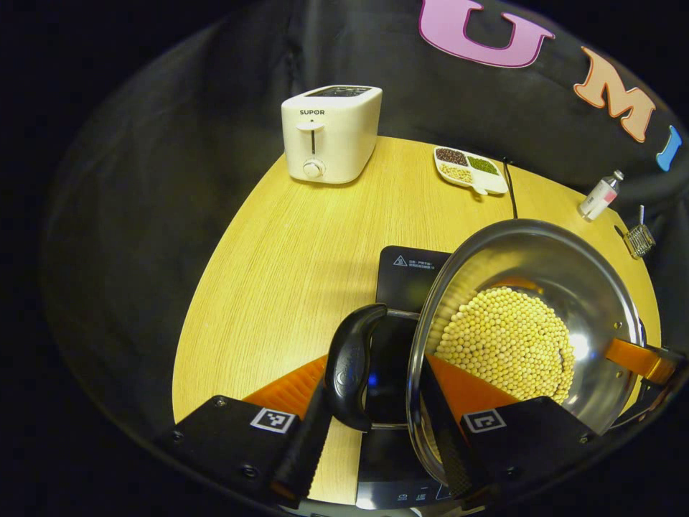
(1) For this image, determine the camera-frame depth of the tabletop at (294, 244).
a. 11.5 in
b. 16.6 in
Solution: a
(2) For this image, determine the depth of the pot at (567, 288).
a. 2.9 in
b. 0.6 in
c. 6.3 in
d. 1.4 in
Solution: c
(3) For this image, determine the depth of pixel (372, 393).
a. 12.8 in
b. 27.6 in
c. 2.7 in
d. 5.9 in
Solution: d
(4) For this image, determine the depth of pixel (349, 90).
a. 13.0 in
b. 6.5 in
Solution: a
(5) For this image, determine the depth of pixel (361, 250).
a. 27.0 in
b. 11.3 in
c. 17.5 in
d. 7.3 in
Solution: b
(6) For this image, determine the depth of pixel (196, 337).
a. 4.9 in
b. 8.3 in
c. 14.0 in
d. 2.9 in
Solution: b
